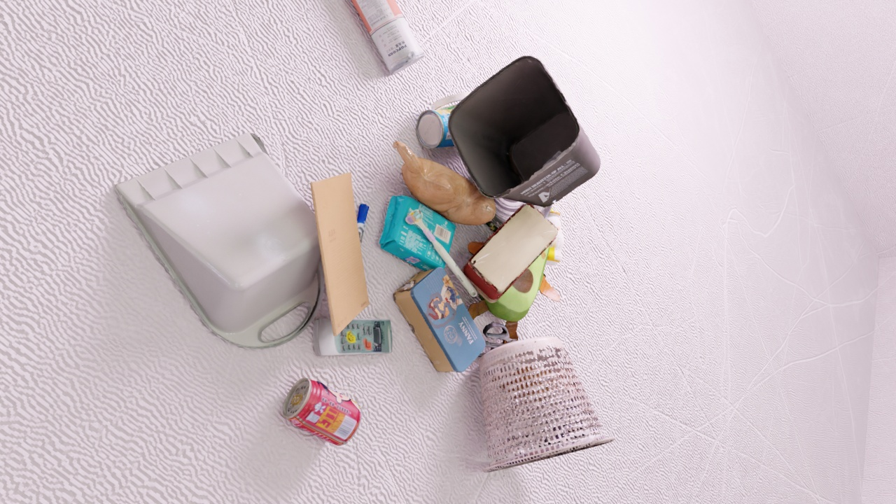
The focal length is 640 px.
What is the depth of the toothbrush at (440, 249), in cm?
107.3
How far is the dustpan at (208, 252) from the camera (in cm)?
89.5
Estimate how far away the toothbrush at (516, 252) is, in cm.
127.7
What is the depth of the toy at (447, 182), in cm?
108.6
